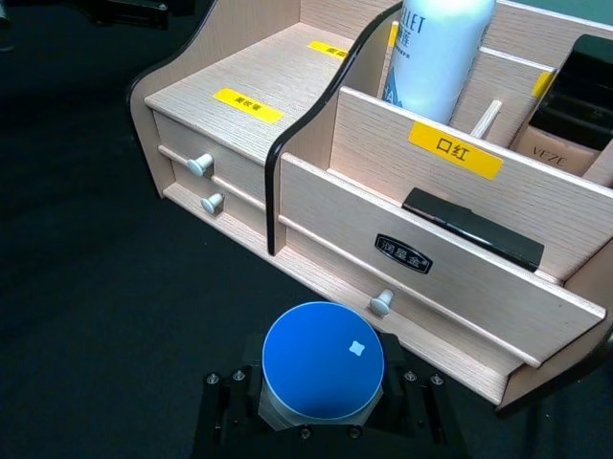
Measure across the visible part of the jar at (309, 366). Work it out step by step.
Real size: about 4.8 cm
Opposite edges: (262, 363), (383, 371)
Size in the image = sqrt((383 - 262)^2 + (371 - 363)^2) = 121 px
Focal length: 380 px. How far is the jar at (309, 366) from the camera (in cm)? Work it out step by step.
Depth = focal length * real size / size in the image = 380 * 4.8 / 121 = 15.1 cm
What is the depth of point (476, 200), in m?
0.209
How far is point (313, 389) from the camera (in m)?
0.144
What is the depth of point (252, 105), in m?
0.243
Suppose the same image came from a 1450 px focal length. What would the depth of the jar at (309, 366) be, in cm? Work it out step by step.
Depth = focal length * real size / size in the image = 1450 * 4.8 / 121 = 57.5 cm
